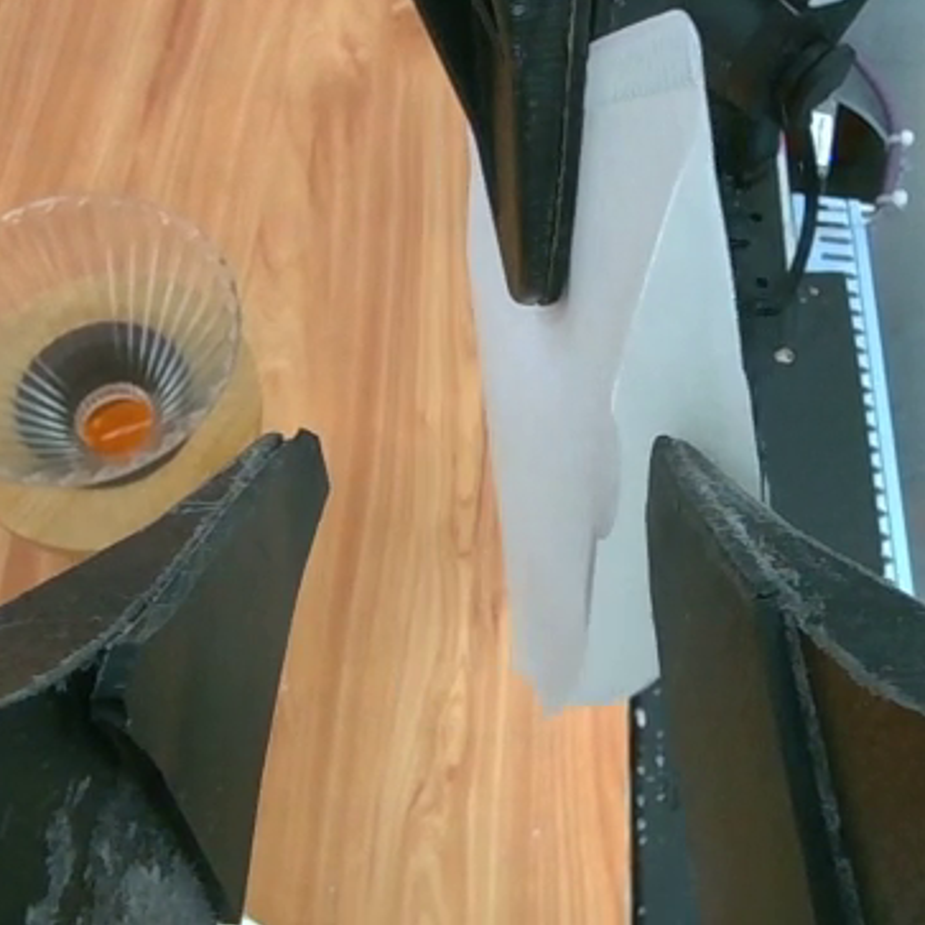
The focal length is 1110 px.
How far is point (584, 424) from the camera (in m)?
0.158
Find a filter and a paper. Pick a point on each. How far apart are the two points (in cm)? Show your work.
Filter: pixel (75, 319), depth ≈ 36.5 cm
Paper: pixel (615, 370), depth ≈ 15.0 cm
Difference in the image plane ≈ 15.3 cm
Depth difference = 36.5 - 15.0 = 21.5 cm
Total distance = sqrt(difference in the image plane^2 + depth difference^2) = sqrt(15.3^2 + 21.5^2) = 26.4 cm
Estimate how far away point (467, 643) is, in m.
0.480
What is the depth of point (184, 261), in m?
0.347
